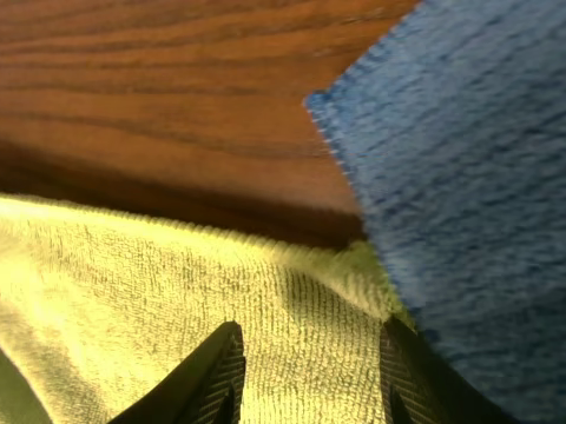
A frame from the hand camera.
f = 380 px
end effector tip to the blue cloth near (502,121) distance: 6.7 cm.
